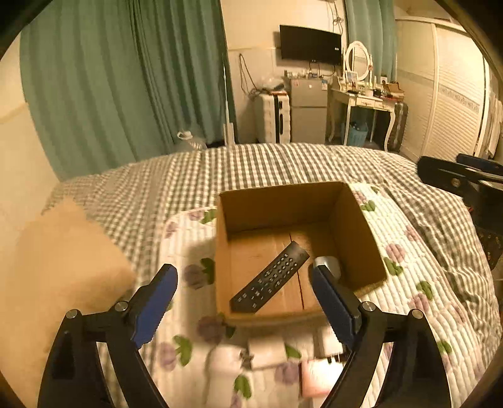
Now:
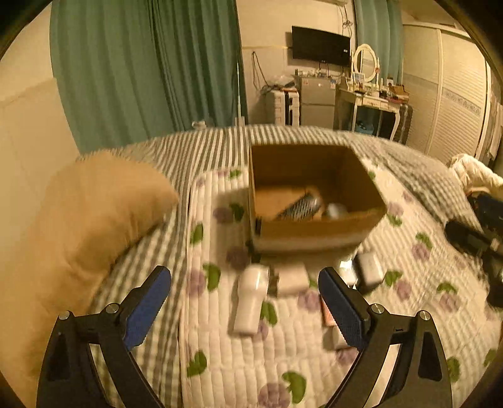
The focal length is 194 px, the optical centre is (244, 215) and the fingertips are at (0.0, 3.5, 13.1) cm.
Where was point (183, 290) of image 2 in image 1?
[156, 363]
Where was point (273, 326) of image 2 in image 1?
[247, 399]
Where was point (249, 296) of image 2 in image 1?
[220, 378]
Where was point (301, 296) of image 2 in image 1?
[278, 368]
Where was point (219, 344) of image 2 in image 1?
out of view
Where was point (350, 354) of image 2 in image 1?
out of view
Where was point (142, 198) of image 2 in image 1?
[93, 289]
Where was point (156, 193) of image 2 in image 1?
[107, 282]
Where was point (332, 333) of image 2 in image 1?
[309, 403]
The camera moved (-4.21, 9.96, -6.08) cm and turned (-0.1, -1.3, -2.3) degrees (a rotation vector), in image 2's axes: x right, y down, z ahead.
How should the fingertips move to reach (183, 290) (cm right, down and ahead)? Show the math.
Same point in image 1: (156, 363)
Lens distortion: too large to triangulate
Depth by eye ≈ 26.6 cm
Right of the camera ≈ -9.1 cm
Down from the camera ≈ 11.3 cm
Offset = (right, down, depth) − fingertips = (-9.1, 11.3, 26.6) − (0.0, 3.5, 13.1) = (-9.1, 7.8, 13.5) cm
Is that point where the fingertips would close? no
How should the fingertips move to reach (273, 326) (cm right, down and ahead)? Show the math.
Same point in image 1: (247, 399)
Lens distortion: too large to triangulate
Depth by eye ≈ 23.6 cm
Right of the camera ≈ 4.1 cm
Down from the camera ≈ 15.5 cm
Offset = (right, down, depth) − fingertips = (4.1, 15.5, 23.6) − (0.0, 3.5, 13.1) = (4.1, 12.0, 10.5) cm
Is that point where the fingertips would close? no
